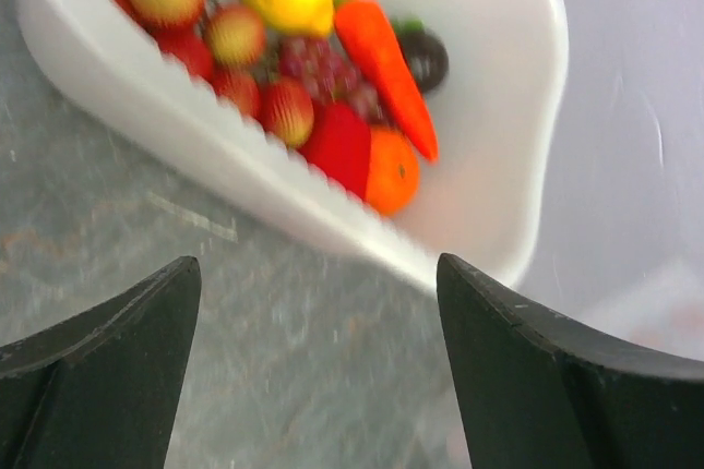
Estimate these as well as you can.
Please estimate the fingertips' distance from the food @ (236, 35). Use inches.
7
The carrot @ (365, 32): still ahead of the fingertips after they advance 5 inches in the direction they face? Answer yes or no.
yes
